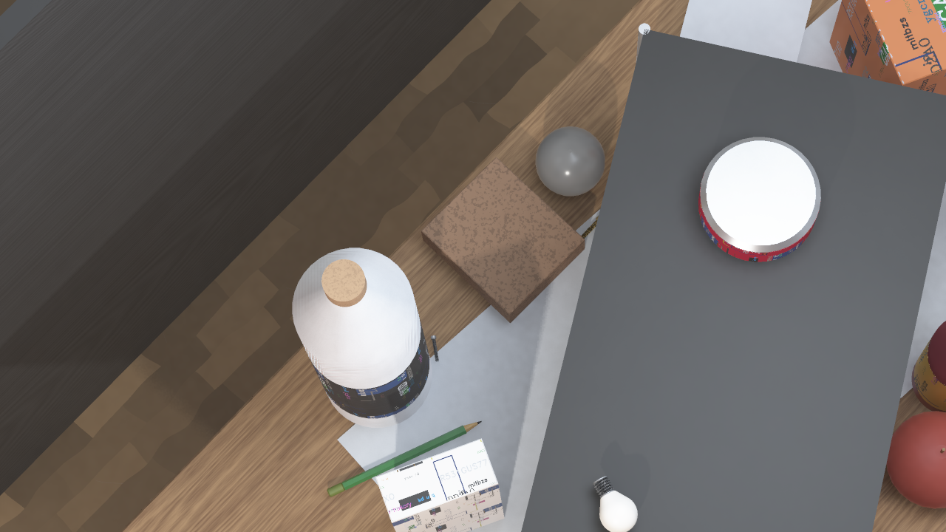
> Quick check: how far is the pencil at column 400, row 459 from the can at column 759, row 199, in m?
0.40
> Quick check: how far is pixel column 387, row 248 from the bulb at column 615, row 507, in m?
1.09
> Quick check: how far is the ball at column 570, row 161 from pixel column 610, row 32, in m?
0.15
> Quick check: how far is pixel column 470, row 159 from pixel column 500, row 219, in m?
0.79
